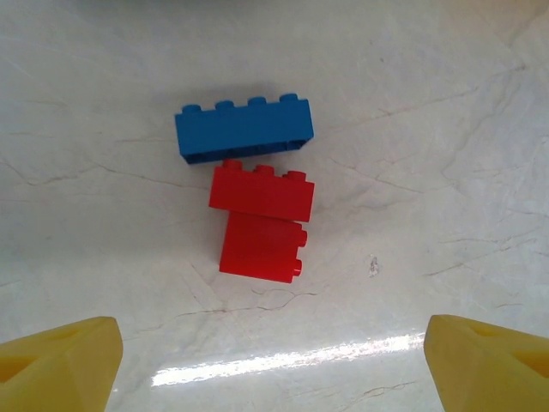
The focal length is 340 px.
the blue lego at (245, 129) tip-to-tip length (cm) ... 6.4
viewer distance to the red lego at (262, 194) (cm) ... 15.8
the blue lego at (245, 129) depth value (cm) ... 15.7
